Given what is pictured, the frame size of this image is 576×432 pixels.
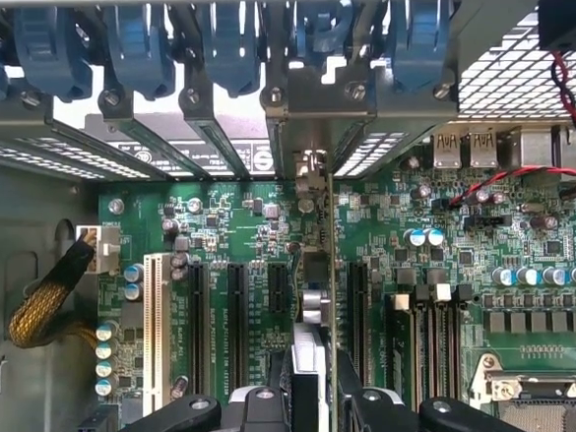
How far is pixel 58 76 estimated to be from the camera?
0.084 meters

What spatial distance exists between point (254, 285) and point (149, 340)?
0.192 feet

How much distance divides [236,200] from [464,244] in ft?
0.399

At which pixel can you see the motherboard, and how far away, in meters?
(250, 231), 0.204 meters

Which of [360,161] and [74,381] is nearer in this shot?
[360,161]

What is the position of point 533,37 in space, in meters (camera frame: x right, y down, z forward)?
(0.063, -0.046, 0.100)

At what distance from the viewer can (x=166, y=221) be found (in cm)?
19.3

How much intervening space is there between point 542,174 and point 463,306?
2.90 inches

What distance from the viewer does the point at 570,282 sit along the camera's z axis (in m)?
0.203

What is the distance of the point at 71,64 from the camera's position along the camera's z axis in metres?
0.084

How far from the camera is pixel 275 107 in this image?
9.6 cm

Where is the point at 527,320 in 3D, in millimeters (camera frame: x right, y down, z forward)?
(121, 53, 197)

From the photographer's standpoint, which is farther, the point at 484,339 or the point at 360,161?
the point at 484,339

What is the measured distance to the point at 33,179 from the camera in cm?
16.3

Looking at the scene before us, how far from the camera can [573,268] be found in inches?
8.01

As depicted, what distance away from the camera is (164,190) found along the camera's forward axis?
20.5cm

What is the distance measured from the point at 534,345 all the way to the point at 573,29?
18.1cm

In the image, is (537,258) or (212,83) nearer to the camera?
(212,83)
